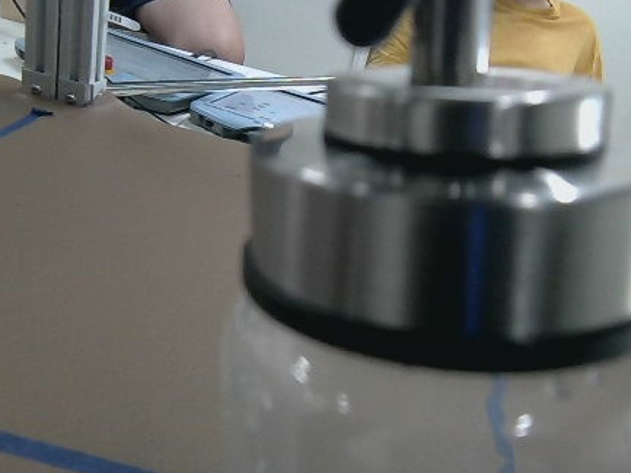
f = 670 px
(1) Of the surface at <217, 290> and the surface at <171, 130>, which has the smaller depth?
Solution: The surface at <217, 290>.
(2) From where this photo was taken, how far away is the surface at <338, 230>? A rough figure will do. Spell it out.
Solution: Two hundred ninety-nine millimetres.
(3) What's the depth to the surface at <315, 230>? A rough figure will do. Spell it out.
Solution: Three hundred nine millimetres.
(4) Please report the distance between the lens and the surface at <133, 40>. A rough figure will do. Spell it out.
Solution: One thousand one hundred eighty-one millimetres.
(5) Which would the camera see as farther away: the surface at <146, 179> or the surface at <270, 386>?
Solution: The surface at <146, 179>.
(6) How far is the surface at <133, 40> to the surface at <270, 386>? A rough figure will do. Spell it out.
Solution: One thousand twenty-seven millimetres.
